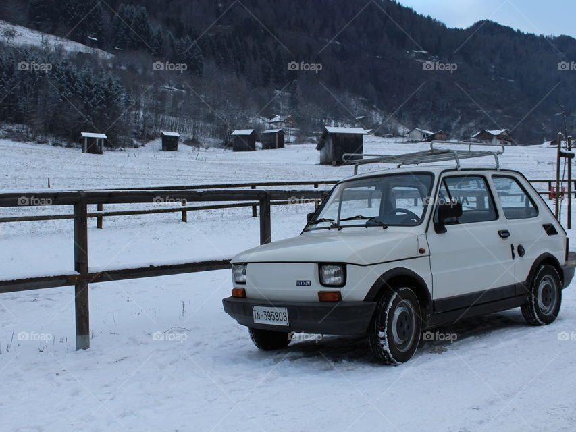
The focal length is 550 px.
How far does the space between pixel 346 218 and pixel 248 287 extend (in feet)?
4.25

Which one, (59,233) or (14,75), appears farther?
(14,75)

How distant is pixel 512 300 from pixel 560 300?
1.00 metres

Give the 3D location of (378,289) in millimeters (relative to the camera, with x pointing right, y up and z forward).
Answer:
(750, -607, 4565)

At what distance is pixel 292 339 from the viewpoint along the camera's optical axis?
6.08 m

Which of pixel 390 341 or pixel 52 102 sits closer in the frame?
pixel 390 341

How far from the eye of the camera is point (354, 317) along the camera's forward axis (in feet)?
14.5

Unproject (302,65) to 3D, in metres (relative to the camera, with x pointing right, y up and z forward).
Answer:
(0.74, 7.46, 27.26)

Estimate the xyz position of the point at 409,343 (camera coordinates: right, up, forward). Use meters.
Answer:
(1.07, -1.13, 4.86)

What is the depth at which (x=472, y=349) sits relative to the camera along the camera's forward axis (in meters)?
5.22

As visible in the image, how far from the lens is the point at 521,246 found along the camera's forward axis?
19.7 feet

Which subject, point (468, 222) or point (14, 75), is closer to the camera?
point (468, 222)

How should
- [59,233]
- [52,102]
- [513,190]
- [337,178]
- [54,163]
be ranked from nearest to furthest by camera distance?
[513,190] → [59,233] → [337,178] → [54,163] → [52,102]

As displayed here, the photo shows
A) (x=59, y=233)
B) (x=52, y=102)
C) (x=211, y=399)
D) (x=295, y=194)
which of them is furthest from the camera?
(x=52, y=102)

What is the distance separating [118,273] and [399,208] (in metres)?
2.91

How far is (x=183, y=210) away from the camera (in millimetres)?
15810

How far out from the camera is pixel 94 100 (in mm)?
76747

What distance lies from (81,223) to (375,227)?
293 centimetres

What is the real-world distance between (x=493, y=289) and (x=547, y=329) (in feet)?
3.06

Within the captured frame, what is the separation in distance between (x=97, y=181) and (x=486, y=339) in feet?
103

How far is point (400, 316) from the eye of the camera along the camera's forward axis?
479 cm

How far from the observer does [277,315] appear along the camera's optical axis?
15.8 ft

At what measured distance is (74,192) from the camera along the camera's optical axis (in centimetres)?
552
